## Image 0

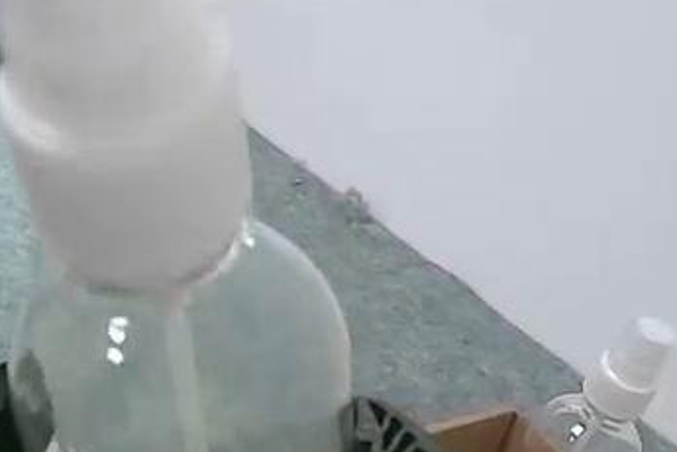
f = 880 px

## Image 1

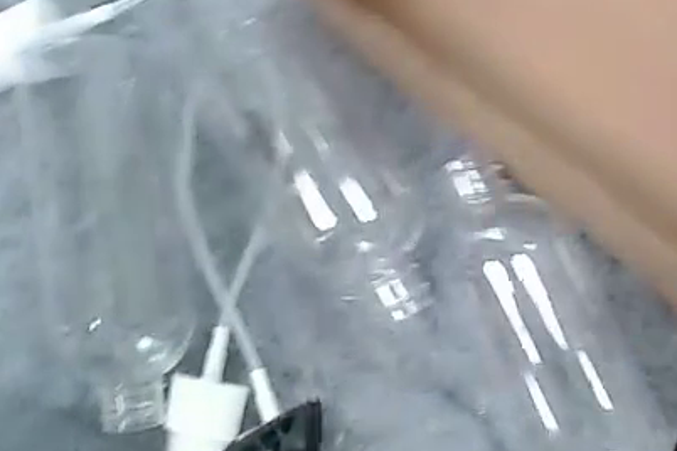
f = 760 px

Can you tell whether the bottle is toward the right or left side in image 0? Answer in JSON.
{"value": "right"}
